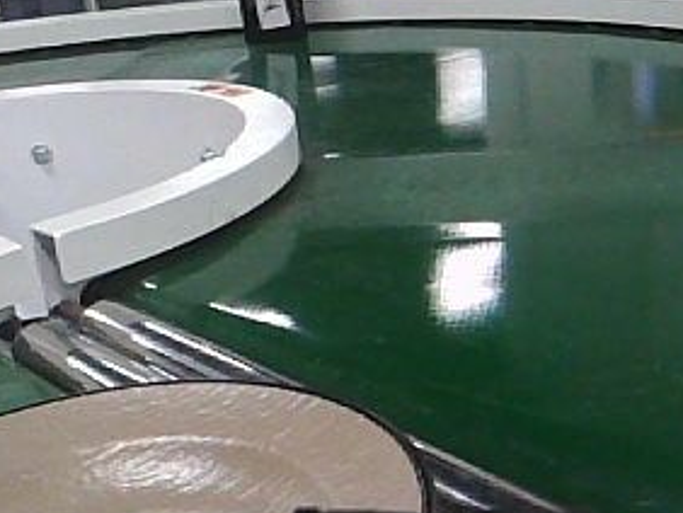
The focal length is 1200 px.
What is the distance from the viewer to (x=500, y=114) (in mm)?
995

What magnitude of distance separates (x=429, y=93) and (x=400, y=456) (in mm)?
742

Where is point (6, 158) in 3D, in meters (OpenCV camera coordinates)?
(-0.317, -0.093, 1.172)

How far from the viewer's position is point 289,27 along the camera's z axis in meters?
1.506

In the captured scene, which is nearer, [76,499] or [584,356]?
[76,499]

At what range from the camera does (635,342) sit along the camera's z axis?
1.784 feet

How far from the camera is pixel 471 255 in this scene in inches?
27.28

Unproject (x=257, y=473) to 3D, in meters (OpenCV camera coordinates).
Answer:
(-0.029, 0.076, 0.422)

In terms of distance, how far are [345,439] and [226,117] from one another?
0.644 metres

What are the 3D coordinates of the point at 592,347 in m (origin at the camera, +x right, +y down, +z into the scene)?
(0.116, 0.042, 0.546)

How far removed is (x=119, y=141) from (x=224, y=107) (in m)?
0.160

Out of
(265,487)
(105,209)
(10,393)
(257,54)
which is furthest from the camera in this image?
(257,54)

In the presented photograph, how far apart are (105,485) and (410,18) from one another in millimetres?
1158

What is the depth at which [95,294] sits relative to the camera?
726 mm

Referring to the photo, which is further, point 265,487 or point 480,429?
point 480,429

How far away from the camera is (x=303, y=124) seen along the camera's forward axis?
105.9 centimetres

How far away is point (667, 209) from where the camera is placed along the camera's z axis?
28.27 inches

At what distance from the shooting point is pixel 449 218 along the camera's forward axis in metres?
0.760

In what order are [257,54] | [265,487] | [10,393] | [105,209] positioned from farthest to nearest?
[257,54] > [105,209] > [10,393] > [265,487]

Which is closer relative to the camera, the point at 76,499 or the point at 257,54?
the point at 76,499

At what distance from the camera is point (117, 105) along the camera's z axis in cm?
113.9

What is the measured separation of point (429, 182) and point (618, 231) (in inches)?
7.31

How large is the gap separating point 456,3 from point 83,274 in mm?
880
